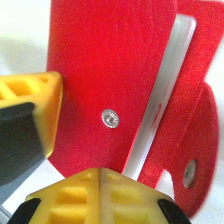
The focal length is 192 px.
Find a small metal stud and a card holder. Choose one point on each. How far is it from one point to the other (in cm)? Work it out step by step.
Small metal stud: at (110, 119), depth: about 10.4 cm
Card holder: at (107, 65), depth: about 9.5 cm
Difference across the image: about 2.7 cm
Depth difference = 10.4 - 9.5 = 0.9 cm
Total distance = sqrt(difference across the image^2 + depth difference^2) = sqrt(2.7^2 + 0.9^2) = 2.8 cm
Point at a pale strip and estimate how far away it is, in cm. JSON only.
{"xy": [163, 89], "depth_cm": 8.8}
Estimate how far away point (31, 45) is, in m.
0.131
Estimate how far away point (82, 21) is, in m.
0.096
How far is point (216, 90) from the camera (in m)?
0.082
